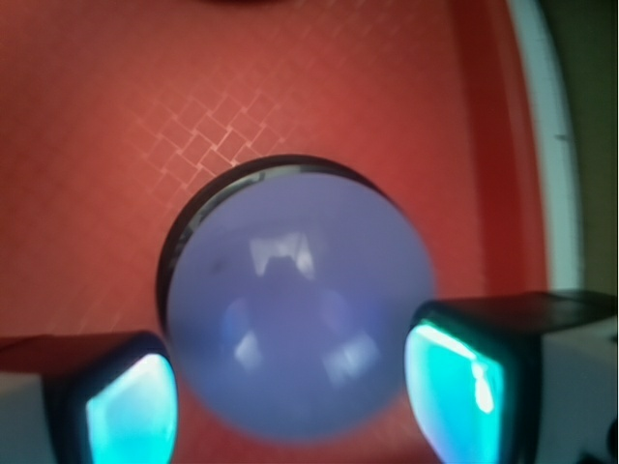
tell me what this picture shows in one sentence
a smooth, round purple-blue object sits on a red textured surface, with two glowing cyan gripper fingertips on either side of it.
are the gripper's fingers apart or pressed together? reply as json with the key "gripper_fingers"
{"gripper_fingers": "apart"}
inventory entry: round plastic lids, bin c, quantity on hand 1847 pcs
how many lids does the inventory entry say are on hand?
1847 pcs
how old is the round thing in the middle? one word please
unknown
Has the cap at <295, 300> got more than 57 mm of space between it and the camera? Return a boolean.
True
